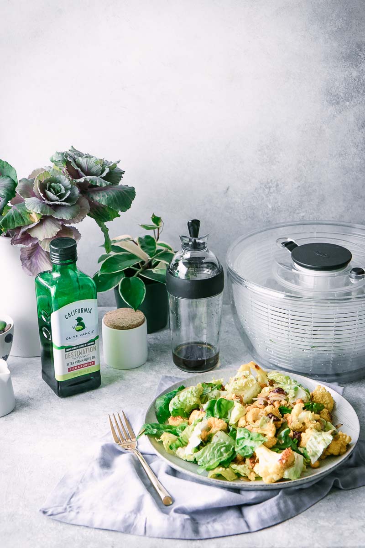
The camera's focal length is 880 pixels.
1. Range to the salad plate?
1033 millimeters
2. The salad dressing shaker — how wide is it in reality?
79 millimeters
3. Edge to edge, how wide is the small white ceramic jar at column 125, row 339?
65 millimeters
4. What distance is the silver fork from the camera at?
1125 millimeters
5. What's the spatial distance between the salad plate at column 307, row 476 and the small white ceramic jar at column 125, row 339?
383 millimeters
6. What's the biggest dimension of the salad plate?
259 millimeters
